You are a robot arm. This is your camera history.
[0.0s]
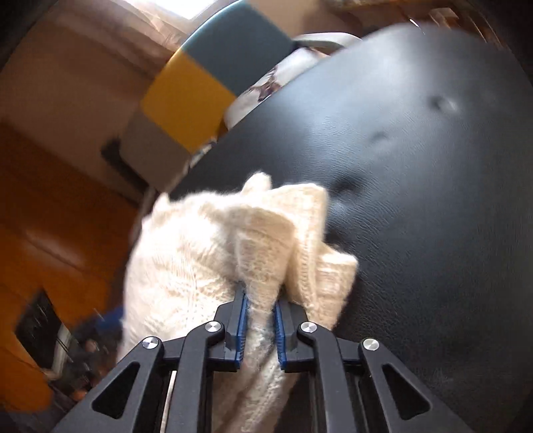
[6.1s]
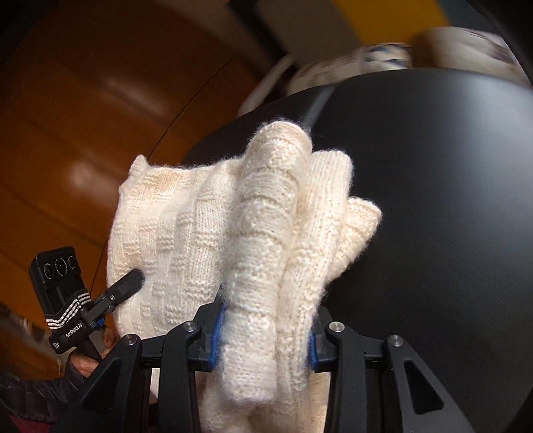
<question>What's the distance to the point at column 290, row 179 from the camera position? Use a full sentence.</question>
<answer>The range from the camera to the point at column 290, row 179 is 10 centimeters.</answer>
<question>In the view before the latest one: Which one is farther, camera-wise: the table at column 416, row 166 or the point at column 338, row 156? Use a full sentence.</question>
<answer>Comparing the table at column 416, row 166 with the point at column 338, row 156, the object at greater depth is the point at column 338, row 156.</answer>
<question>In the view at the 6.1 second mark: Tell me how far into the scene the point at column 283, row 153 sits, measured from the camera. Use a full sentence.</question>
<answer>The point at column 283, row 153 sits 10 centimeters from the camera.</answer>
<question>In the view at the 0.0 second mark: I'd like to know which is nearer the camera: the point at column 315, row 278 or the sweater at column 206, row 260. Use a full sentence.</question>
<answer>For the point at column 315, row 278 versus the sweater at column 206, row 260, closer to the camera is the point at column 315, row 278.</answer>
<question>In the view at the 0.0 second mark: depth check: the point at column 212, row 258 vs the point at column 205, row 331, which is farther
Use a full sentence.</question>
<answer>Comparing the point at column 212, row 258 with the point at column 205, row 331, the object at greater depth is the point at column 212, row 258.</answer>
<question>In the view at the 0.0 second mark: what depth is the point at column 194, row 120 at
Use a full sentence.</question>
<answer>Judging by eye, the point at column 194, row 120 is 89 centimeters from the camera.</answer>
